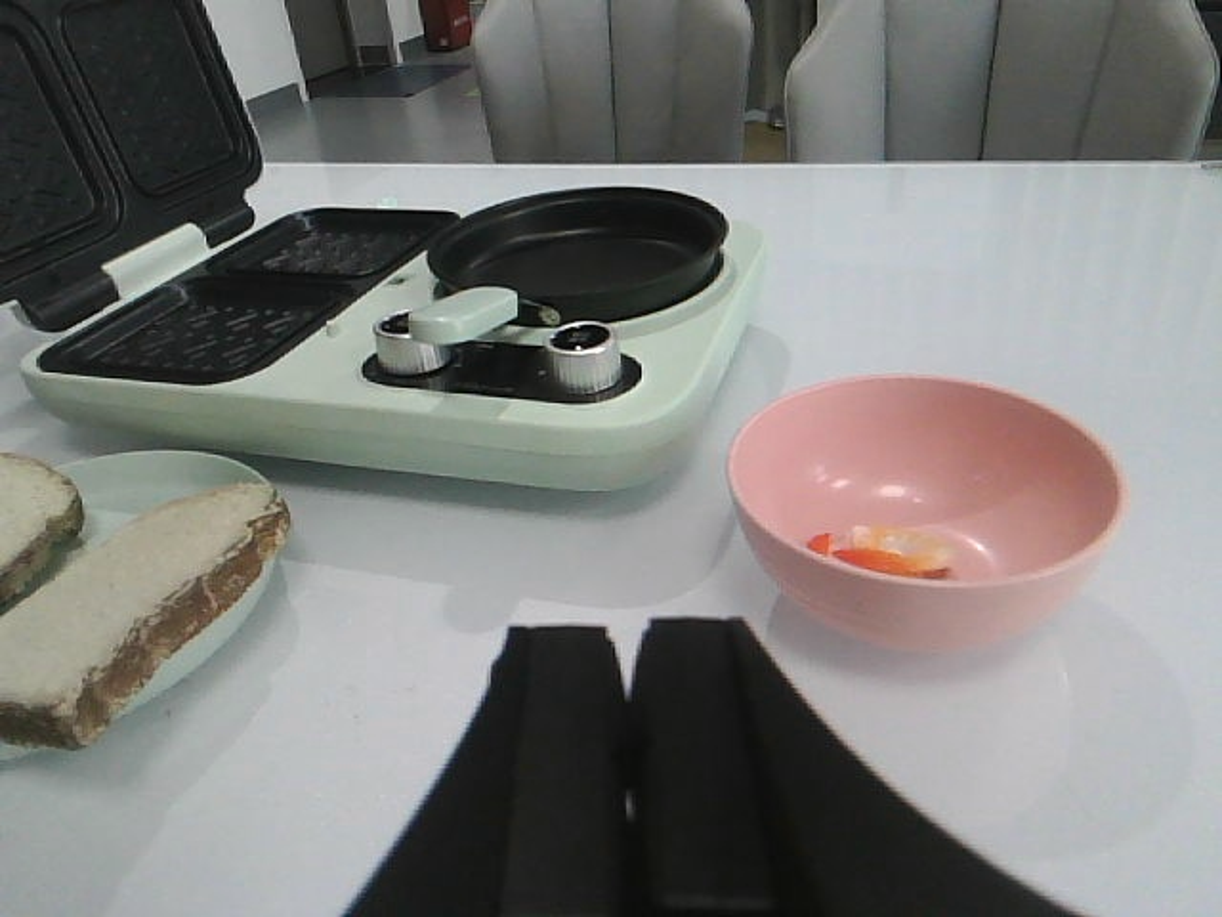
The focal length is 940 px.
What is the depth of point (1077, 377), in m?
0.49
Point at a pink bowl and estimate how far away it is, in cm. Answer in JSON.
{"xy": [928, 505], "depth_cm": 38.5}
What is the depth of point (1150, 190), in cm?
72.0
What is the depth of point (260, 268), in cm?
56.8
